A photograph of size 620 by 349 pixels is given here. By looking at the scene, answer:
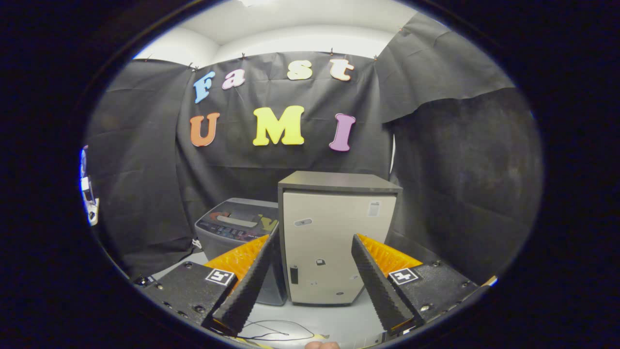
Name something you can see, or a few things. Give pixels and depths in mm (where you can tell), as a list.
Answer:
- thin black cable (280, 329)
- beige cabinet (334, 237): 187 mm
- small grey washing machine (236, 227)

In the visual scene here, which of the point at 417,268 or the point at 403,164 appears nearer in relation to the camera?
the point at 417,268

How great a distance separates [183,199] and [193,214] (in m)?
0.089

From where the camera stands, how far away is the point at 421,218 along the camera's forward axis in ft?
1.417

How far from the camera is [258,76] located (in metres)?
0.381

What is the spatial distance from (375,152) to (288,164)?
0.290m

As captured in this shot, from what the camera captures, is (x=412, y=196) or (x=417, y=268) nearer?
(x=417, y=268)

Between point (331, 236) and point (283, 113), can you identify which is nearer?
point (331, 236)

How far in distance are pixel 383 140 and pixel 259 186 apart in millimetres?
454

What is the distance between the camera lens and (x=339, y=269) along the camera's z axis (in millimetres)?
197

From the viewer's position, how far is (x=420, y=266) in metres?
0.065

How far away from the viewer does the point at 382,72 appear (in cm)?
41.8

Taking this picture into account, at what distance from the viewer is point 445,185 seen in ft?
1.139

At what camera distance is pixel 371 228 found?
0.184m

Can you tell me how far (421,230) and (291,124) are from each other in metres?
0.599

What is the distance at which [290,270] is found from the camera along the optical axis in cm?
19.7

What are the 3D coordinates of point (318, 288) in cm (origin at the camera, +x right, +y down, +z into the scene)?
(0.7, 22.9, 20.8)

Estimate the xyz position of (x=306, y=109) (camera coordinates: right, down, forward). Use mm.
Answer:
(-23, -235, 432)
